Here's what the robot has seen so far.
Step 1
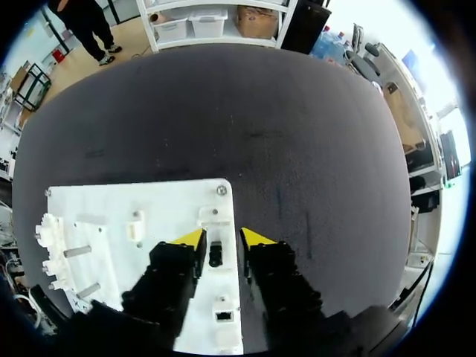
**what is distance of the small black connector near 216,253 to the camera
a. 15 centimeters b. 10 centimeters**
b

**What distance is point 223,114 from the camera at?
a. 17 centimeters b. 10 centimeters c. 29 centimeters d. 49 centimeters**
a

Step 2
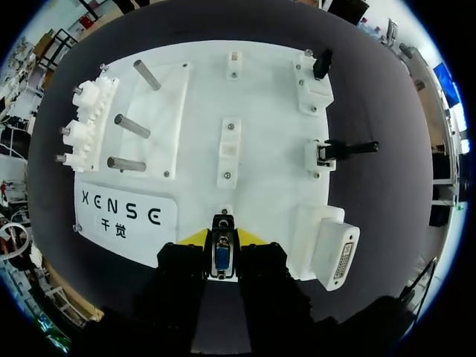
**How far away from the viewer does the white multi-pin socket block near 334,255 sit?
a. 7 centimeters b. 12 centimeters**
a

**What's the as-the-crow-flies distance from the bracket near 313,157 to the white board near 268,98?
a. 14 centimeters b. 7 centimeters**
b

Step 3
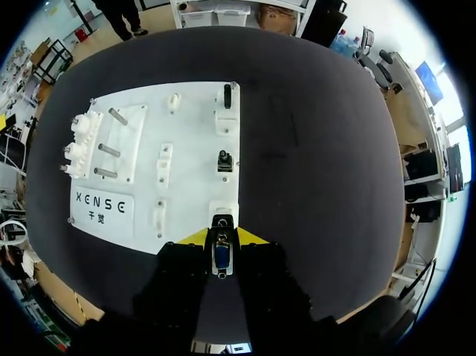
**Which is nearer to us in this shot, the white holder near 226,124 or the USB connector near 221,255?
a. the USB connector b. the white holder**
a

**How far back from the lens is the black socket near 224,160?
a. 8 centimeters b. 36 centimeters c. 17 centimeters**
c

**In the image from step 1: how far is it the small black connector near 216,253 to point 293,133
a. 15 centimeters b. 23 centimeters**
a

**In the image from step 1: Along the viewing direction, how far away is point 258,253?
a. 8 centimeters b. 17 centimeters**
a

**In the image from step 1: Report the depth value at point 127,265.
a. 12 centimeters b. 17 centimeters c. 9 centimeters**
a

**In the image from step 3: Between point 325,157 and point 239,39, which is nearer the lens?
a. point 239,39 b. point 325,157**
b

